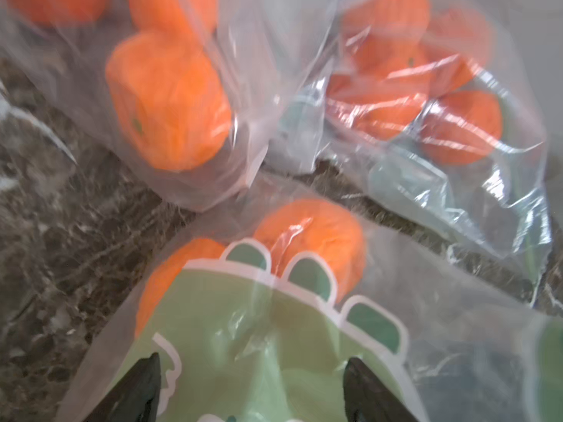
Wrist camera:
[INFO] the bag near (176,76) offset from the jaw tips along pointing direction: 8.0 cm
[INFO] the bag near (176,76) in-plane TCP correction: left by 3.5 cm, then up by 9.2 cm
